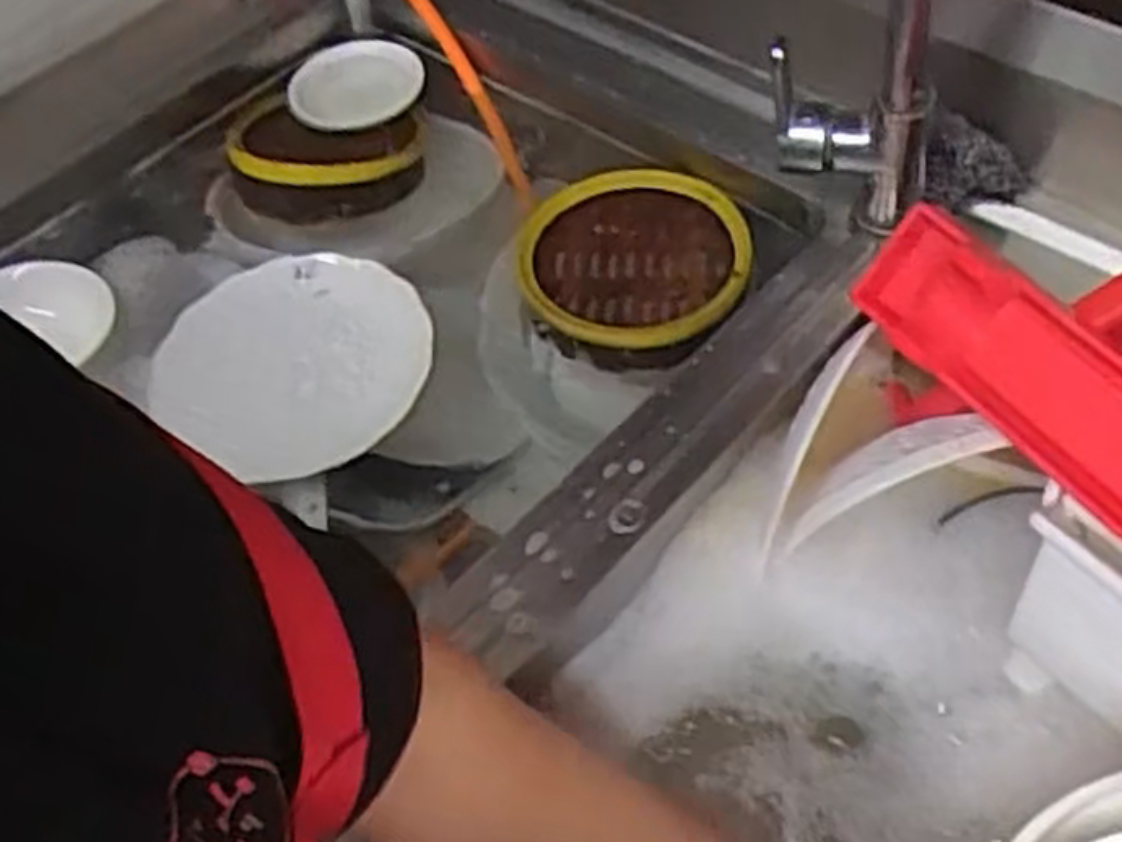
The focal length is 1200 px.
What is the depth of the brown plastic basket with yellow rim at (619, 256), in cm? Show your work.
Edge pixels: (514, 265), (754, 265)
True span ≈ 17.2 cm
Span in pixels = 754 - 514 = 240 px
Distance = focal length · true span / span in pixels = 1200 · 17.2 / 240 = 86.0 cm
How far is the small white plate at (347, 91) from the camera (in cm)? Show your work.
Edge pixels: (287, 100), (426, 72)
True span ≈ 11.9 cm
Span in pixels = √((426 - 287)² + (100 - 72)²) = 142 px
Distance = focal length · true span / span in pixels = 1200 · 11.9 / 142 = 100.6 cm
